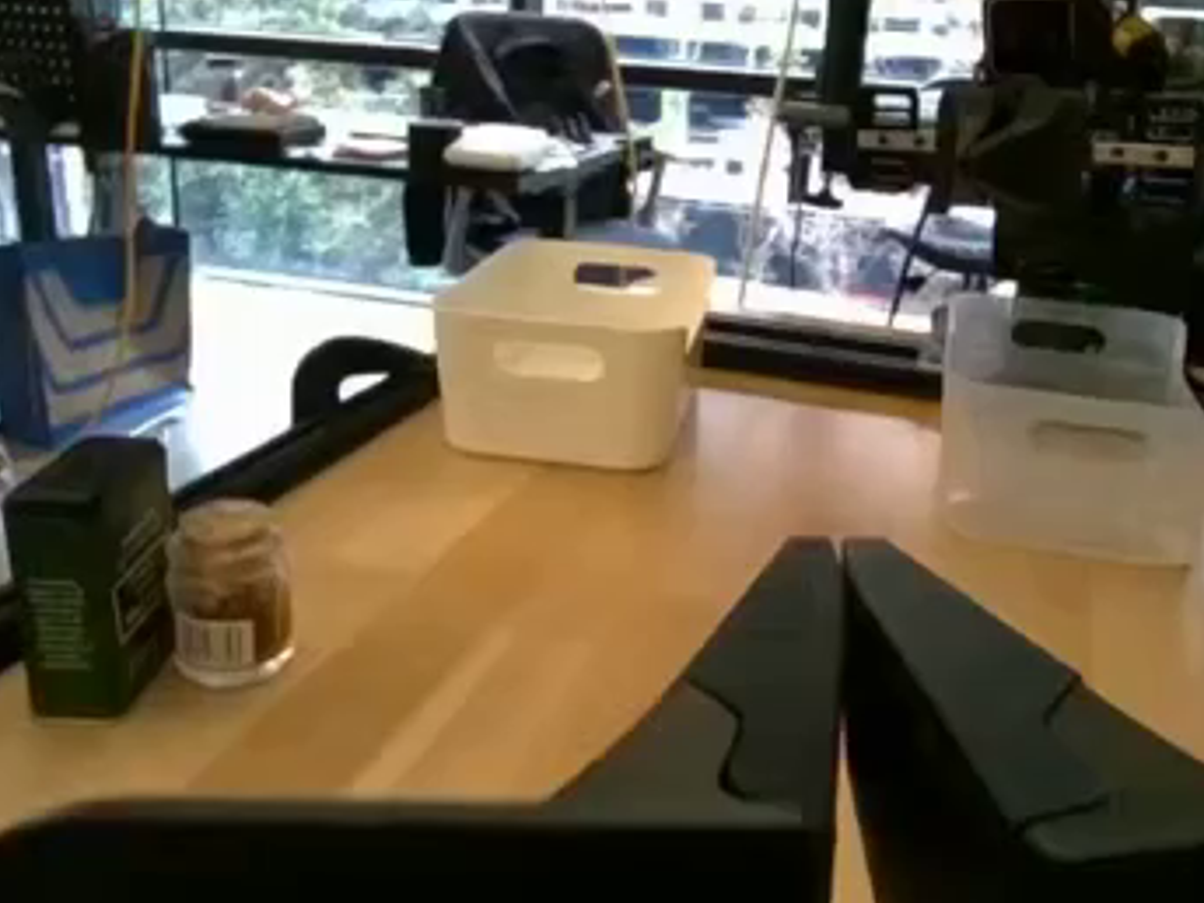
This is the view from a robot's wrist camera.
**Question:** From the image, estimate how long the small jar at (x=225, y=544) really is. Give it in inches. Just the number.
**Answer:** 2.5

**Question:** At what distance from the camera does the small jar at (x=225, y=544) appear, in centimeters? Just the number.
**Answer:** 39.2

